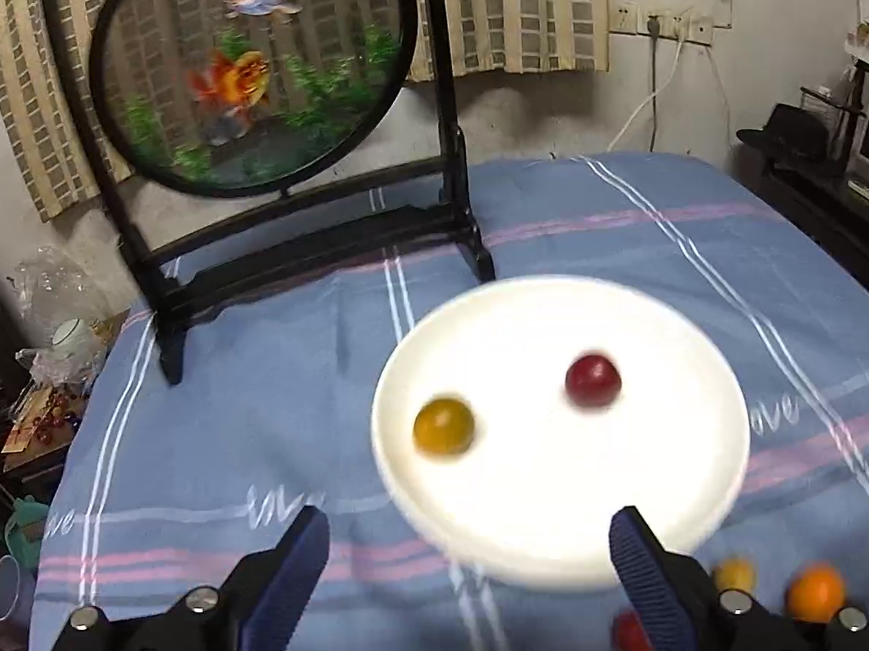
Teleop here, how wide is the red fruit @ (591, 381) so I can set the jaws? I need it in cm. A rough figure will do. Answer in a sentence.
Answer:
The span of the red fruit @ (591, 381) from edge to edge is 4cm.
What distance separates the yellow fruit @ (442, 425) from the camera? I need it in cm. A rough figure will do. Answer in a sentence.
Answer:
Relative to the camera, the yellow fruit @ (442, 425) sits at a depth of 28cm.
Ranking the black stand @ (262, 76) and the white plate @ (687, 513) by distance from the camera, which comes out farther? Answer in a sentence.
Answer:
Of the two, the black stand @ (262, 76) and the white plate @ (687, 513), the farther is the black stand.
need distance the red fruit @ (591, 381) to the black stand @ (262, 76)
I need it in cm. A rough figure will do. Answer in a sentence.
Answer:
The red fruit @ (591, 381) and the black stand @ (262, 76) are 37cm apart.
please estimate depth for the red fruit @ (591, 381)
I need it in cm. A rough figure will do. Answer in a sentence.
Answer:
The red fruit @ (591, 381) lies at roughly 29cm from the camera.
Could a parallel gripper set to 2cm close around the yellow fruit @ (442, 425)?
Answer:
No.
